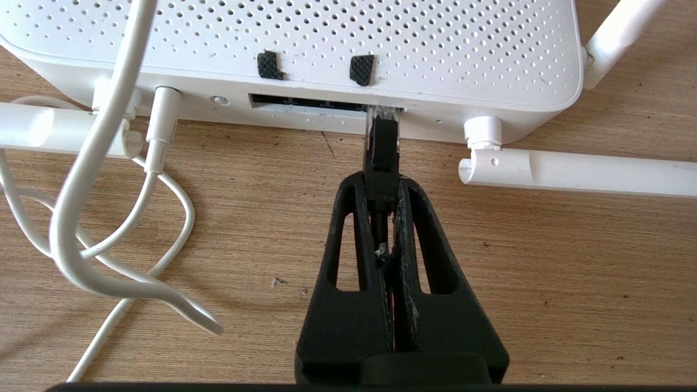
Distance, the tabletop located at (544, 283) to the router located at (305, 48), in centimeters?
13.4 cm

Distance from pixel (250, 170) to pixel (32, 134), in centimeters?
7.1 cm

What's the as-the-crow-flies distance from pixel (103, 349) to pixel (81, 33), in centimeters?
10.8 cm

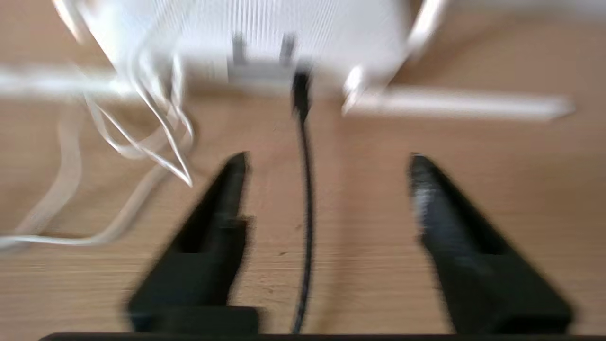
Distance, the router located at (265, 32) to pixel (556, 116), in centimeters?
23.2 cm

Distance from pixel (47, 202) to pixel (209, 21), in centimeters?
14.1 cm

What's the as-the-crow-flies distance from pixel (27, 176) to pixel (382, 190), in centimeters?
21.5 cm

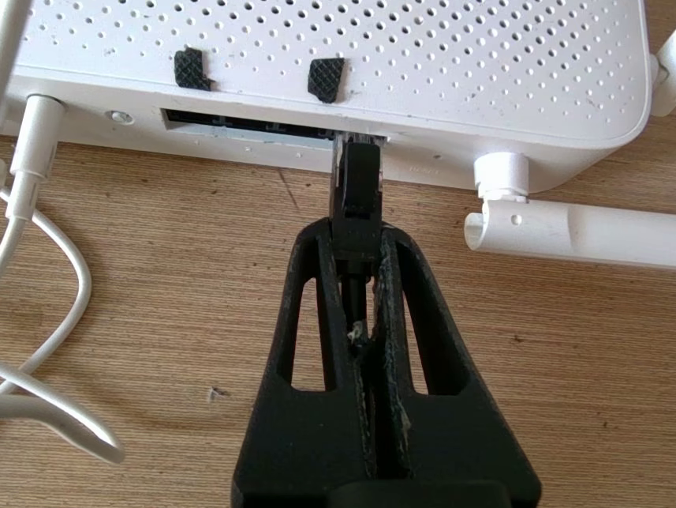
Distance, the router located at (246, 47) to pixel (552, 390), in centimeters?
12.5 cm

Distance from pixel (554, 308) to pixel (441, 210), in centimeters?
4.5 cm

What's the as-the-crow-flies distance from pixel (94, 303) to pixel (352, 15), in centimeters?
10.1 cm

